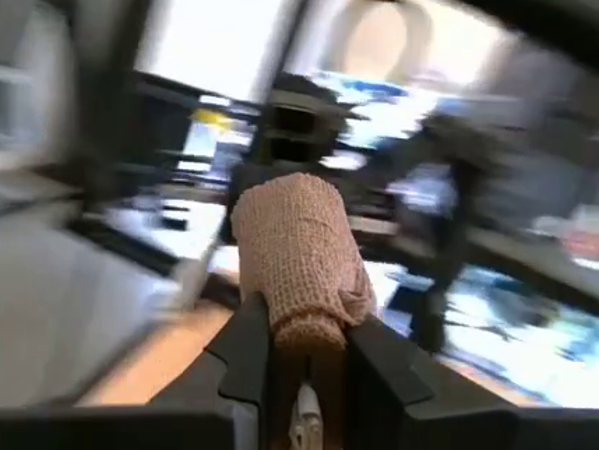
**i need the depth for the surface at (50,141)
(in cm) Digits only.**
266.4

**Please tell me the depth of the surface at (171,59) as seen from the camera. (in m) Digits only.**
2.474

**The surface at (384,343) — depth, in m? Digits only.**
0.079

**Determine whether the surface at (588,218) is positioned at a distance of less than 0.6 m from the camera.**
no

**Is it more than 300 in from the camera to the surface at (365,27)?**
no

